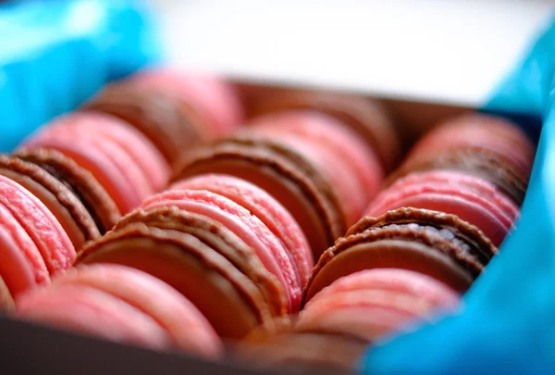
length estimate for the macaron at 136,297:
4.2 centimeters
Euclidean distance the macaron at 136,297 to the chocolate macaron at 193,270:
1.7 centimeters
viewer distance to the chocolate macaron at 193,270:
21.2 centimeters
depth of the macaron at 136,297:
20.1 centimeters
